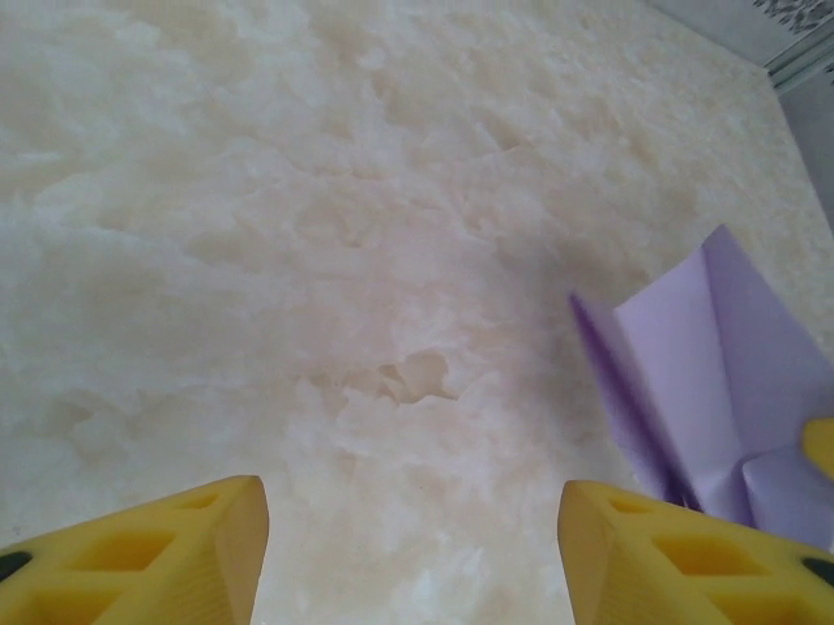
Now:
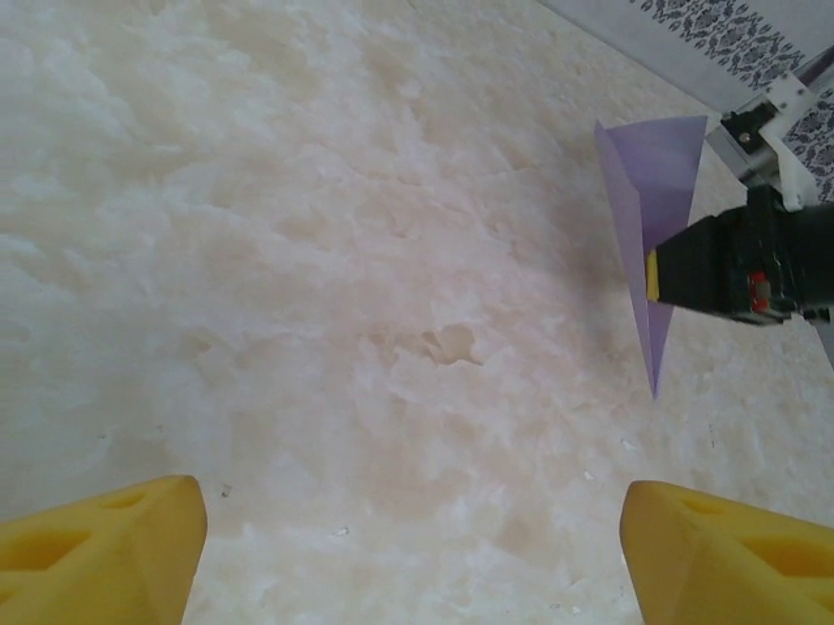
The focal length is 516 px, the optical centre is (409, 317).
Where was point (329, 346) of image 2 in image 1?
[256, 396]
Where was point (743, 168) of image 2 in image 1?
moved
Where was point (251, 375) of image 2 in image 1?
[148, 444]
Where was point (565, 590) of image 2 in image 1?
out of view
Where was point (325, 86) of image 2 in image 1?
[260, 62]
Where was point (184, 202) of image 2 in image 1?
[62, 227]
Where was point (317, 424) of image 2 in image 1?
hidden
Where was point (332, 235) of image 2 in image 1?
[263, 252]
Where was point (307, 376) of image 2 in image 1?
[224, 438]
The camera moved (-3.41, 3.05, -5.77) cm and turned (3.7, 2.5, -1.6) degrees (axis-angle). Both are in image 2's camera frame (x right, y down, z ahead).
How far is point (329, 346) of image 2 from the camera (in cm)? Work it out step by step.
Same point in image 1: (256, 396)
Lens distortion: small
Without the rotation = (256, 396) rotated by (-3.7, -2.5, 1.6) degrees = (226, 427)
Shift in x = 226 − 329 = -103 px
Pixels from centre = 226 − 409 = -183 px
Depth = (focal length × move right − pixels from centre × move ahead) ÷ shift = (516 × (-3.41) − (-183) × (-5.77)) ÷ (-103) = (-1759.56 − 1055.91) ÷ (-103) = -2815.47 ÷ (-103) = 27.3 cm
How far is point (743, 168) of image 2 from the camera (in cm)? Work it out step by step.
Same point in image 1: it moved, so can't triangulate
Estimated depth ≈ 30.1 cm
